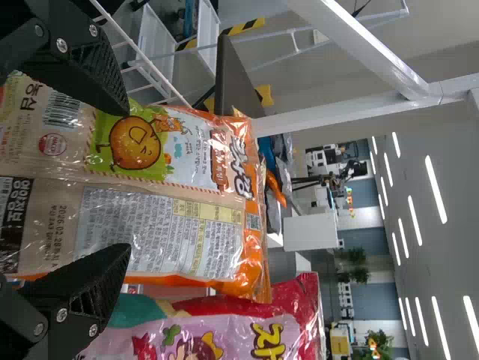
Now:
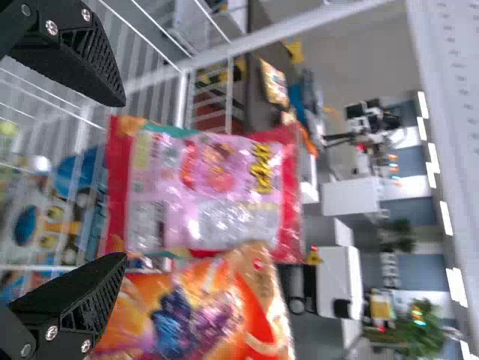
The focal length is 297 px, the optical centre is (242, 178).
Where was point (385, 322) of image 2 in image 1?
[345, 357]
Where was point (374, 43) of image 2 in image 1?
[342, 91]
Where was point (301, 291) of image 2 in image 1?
hidden
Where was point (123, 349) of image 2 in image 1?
out of view
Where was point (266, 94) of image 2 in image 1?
hidden
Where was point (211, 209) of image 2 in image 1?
out of view
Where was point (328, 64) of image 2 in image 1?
[296, 107]
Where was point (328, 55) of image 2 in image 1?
[297, 99]
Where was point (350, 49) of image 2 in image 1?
[319, 95]
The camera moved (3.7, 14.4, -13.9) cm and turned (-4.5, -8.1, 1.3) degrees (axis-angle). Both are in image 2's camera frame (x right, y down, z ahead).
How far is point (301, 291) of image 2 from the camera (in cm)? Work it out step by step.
Match in image 1: hidden, so can't triangulate
Estimated depth ≈ 322.5 cm
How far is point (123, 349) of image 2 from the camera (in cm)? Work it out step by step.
Match in image 1: out of view, so can't triangulate
Estimated depth ≈ 28.4 cm
